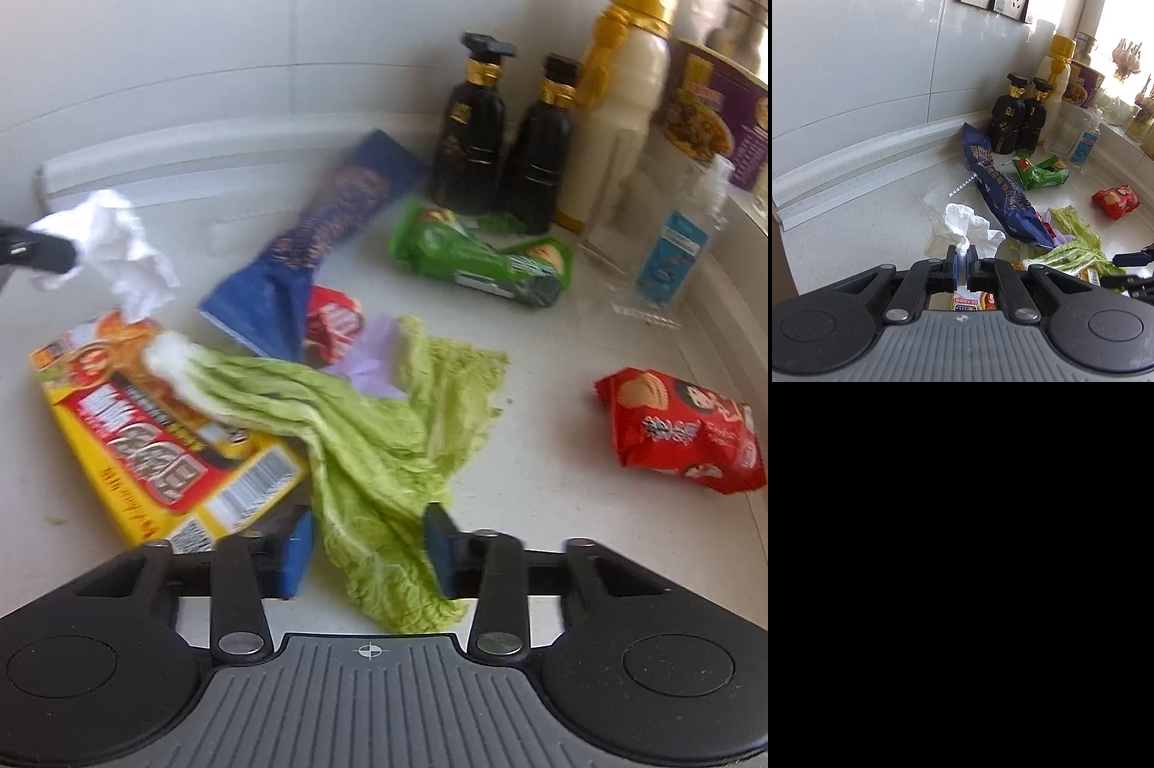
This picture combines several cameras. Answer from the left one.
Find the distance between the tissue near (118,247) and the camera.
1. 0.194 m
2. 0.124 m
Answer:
1
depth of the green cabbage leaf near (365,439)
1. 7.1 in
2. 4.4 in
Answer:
1
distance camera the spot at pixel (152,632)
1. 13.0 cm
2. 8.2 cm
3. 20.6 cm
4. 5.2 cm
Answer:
4
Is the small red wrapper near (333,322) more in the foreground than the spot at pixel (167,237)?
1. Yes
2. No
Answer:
1
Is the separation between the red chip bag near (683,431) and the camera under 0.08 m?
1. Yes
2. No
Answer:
2
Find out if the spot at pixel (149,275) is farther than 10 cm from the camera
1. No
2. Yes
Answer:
2
